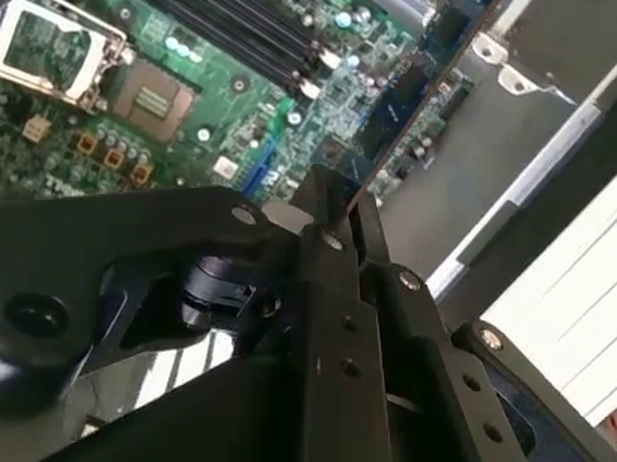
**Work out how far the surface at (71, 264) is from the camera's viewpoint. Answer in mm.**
80 mm from the camera.

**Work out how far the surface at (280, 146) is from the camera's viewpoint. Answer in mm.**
374 mm from the camera.

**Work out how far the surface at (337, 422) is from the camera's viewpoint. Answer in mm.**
71 mm from the camera.

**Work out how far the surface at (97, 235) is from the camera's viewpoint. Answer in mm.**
88 mm from the camera.

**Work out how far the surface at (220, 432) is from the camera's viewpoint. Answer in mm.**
72 mm from the camera.

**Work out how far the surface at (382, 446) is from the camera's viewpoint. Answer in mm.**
71 mm from the camera.

